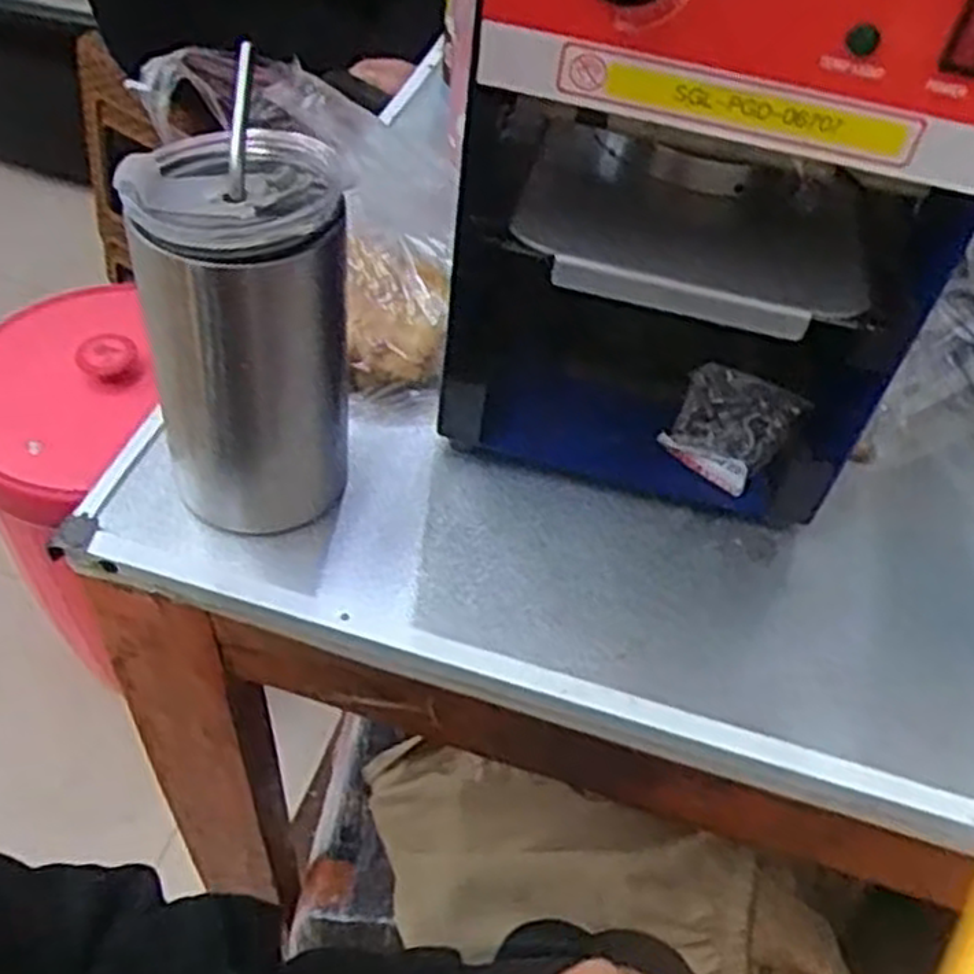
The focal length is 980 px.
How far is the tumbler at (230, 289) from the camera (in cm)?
45.2
